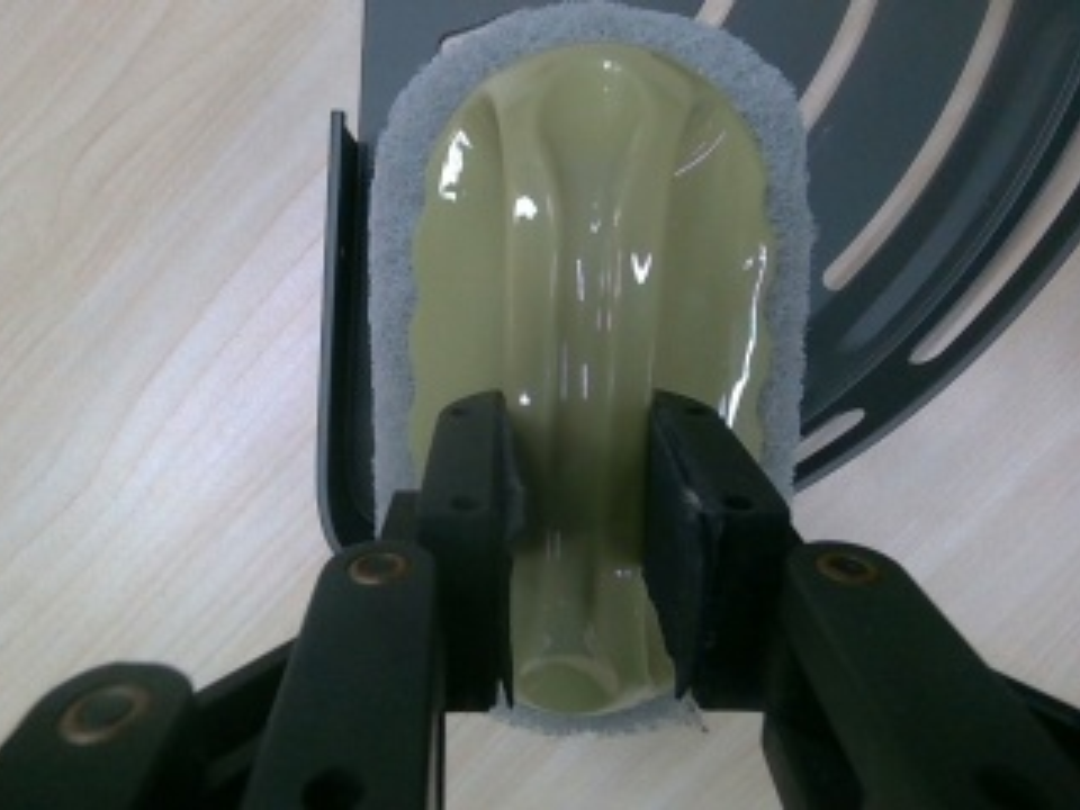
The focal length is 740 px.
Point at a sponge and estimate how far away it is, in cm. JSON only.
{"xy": [480, 325], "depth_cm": 11.1}
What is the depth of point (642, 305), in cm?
9.6
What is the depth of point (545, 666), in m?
0.10
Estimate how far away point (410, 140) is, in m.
0.12
